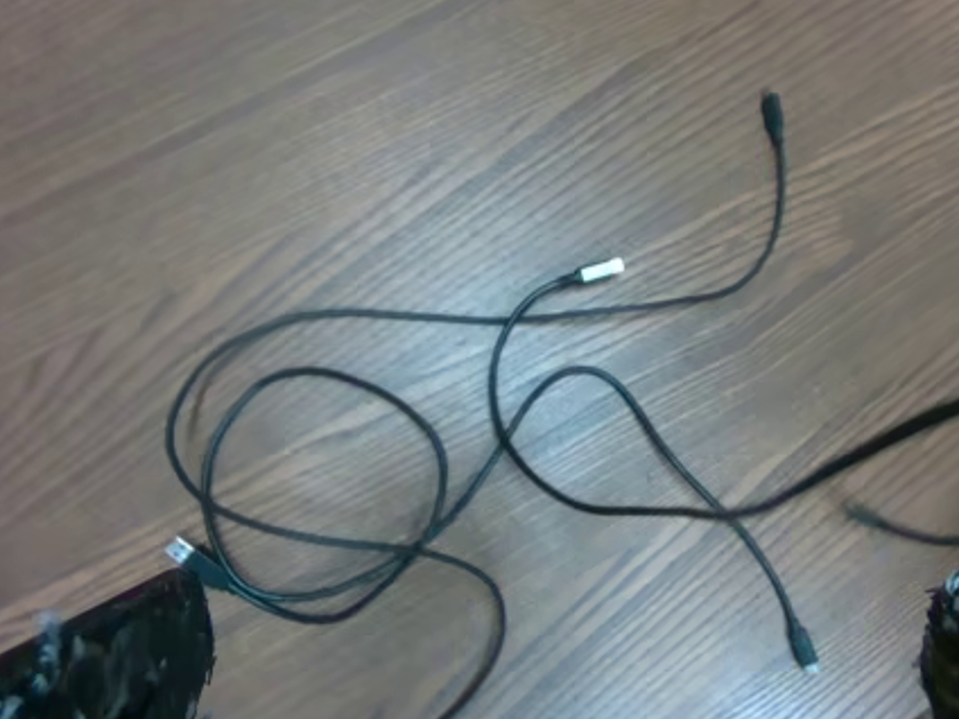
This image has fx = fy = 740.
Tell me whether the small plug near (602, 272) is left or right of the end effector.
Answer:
right
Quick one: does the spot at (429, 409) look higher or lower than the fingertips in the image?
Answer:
higher
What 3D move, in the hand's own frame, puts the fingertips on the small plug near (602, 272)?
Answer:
1.6 cm to the right, 9.2 cm down and 39.1 cm forward
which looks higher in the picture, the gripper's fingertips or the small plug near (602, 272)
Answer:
the small plug near (602, 272)
